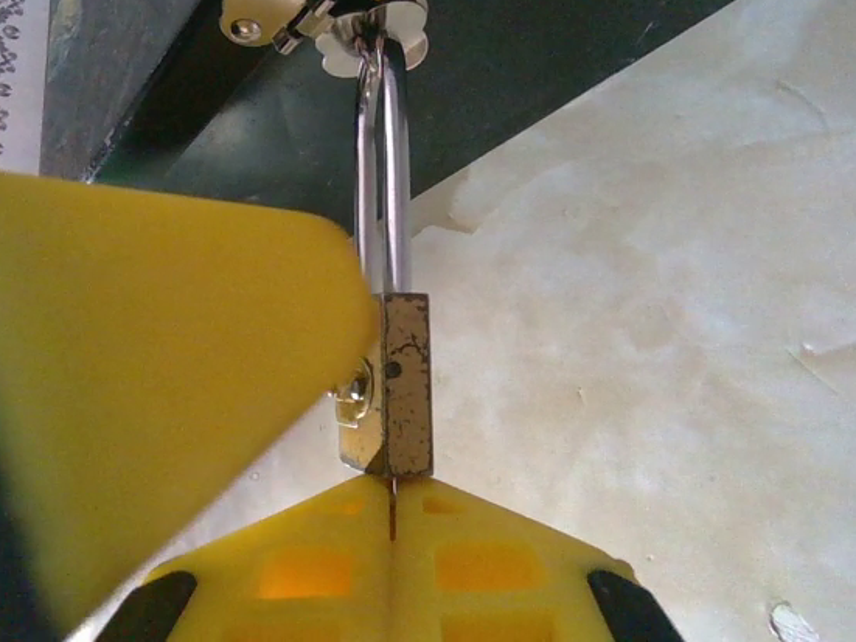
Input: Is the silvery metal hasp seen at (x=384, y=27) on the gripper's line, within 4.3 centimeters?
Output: No
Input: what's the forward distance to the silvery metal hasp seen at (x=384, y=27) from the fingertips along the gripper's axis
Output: About 4.3 centimeters
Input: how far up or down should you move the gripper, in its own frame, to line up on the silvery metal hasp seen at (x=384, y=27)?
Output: 6.5 centimeters up
